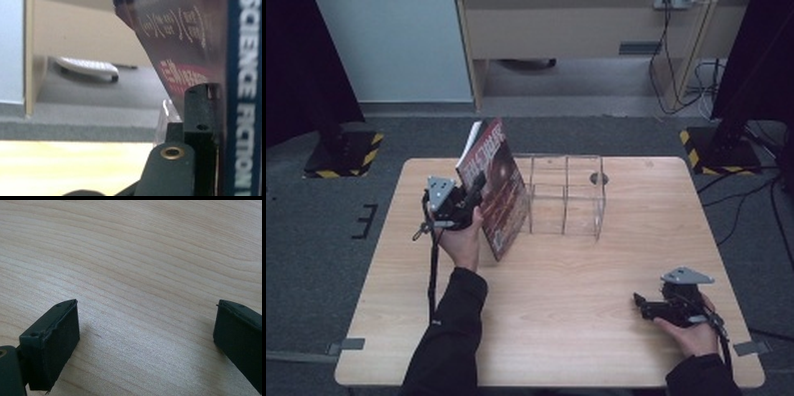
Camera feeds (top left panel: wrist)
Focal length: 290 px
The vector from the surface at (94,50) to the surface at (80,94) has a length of 1.4 ft.
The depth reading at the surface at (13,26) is 4.3 ft.
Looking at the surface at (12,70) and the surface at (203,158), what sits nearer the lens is the surface at (203,158).
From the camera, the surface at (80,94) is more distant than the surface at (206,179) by 5.5 ft.
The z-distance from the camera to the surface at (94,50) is 4.7 ft.
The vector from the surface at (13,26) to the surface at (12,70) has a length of 0.7 ft.
